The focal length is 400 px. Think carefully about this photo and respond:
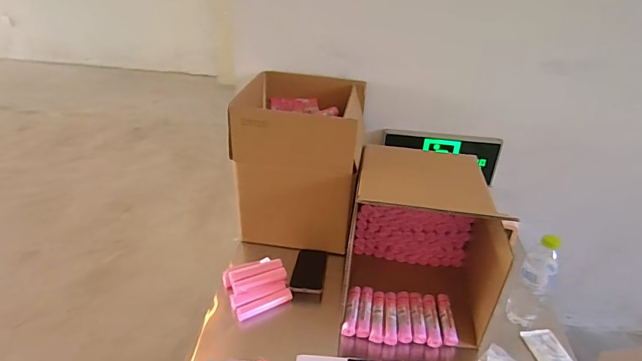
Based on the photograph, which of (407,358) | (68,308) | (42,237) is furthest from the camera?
(42,237)

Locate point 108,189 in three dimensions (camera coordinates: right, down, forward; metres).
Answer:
(-1.238, 0.055, 2.428)

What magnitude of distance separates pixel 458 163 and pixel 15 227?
203.4 centimetres

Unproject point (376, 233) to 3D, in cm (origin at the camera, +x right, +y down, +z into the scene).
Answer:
(14.9, 14.1, 105.4)

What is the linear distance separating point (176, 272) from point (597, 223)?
1817mm

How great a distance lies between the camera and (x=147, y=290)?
171.3 cm

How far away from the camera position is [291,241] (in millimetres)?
1095

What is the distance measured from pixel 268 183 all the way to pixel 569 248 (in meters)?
1.40

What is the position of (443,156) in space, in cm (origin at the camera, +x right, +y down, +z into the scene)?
(32.0, -6.1, 102.7)

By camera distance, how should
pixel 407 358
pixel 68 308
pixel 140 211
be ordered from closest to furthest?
pixel 407 358, pixel 68 308, pixel 140 211

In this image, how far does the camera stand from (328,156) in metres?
0.93

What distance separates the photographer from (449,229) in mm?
1013

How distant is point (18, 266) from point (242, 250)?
4.089 feet

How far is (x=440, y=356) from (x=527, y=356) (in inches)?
7.46

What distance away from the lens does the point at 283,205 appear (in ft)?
3.40

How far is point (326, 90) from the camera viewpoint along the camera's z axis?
113.9 cm

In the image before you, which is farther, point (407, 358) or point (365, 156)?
point (365, 156)

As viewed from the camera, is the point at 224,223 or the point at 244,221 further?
the point at 224,223

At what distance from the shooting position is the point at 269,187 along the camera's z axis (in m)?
1.01

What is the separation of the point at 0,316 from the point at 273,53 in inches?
55.97

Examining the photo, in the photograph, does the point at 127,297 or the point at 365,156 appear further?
the point at 127,297

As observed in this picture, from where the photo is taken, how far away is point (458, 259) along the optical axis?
106.0 centimetres

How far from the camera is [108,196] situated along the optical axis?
2.32 m
